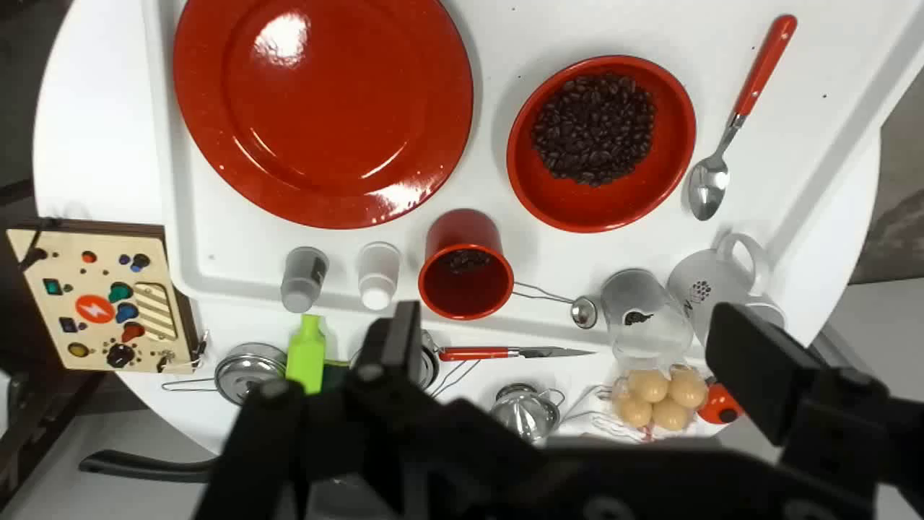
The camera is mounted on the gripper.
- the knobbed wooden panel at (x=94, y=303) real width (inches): 5.8
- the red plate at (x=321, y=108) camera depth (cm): 48.0
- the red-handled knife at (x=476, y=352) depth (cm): 65.2
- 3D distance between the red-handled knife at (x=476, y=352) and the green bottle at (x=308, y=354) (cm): 19.9
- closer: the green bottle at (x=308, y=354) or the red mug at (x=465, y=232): red mug
